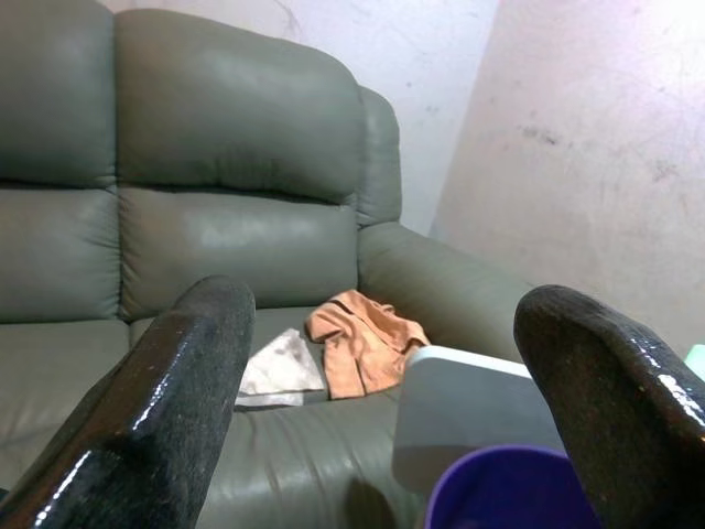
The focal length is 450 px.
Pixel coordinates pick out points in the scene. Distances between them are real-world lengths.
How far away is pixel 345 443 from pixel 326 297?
1.465 feet

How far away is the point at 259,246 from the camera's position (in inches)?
37.05

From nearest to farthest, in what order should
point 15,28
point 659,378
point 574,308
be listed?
point 659,378, point 574,308, point 15,28

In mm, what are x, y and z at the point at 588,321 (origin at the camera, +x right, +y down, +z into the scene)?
(40, 10, 78)

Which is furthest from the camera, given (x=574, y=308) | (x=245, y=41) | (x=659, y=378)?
(x=245, y=41)

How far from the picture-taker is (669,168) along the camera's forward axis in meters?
1.026

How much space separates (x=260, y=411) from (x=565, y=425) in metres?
0.655

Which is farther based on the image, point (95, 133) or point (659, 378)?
point (95, 133)

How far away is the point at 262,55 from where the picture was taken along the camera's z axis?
0.934 meters

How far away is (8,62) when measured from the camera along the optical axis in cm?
76.5

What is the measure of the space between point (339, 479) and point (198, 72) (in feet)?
2.492

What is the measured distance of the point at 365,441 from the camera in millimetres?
640

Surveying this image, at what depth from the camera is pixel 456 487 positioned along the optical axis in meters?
0.439

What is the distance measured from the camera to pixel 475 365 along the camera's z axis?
1.694ft

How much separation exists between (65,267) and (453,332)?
28.81 inches

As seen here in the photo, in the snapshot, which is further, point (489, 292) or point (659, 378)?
point (489, 292)

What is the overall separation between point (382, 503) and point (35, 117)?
2.802 feet

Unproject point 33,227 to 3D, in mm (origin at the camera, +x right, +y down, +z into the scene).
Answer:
(-585, -64, 792)

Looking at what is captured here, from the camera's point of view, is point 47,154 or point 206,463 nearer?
point 206,463

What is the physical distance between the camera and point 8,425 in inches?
21.70

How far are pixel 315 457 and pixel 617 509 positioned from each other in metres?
0.582

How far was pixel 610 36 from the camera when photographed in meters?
1.139

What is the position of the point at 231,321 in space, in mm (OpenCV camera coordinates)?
(-24, 11, 85)
